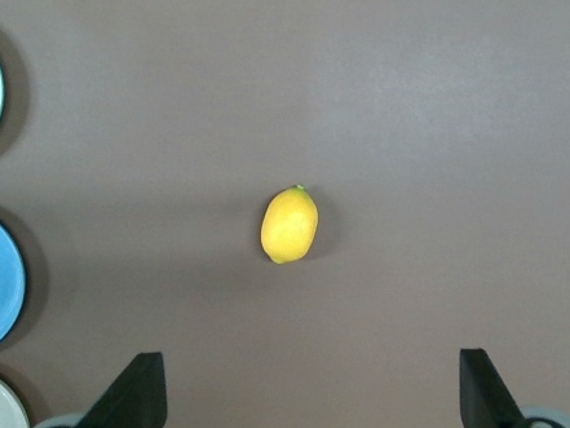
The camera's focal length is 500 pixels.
Question: How far must you still advance to be level with the lemon in inches? Just the number.
Answer: 15.6

Question: Relative to the gripper, how far over to the left or right is the lemon in inches?
Answer: 1.9 left

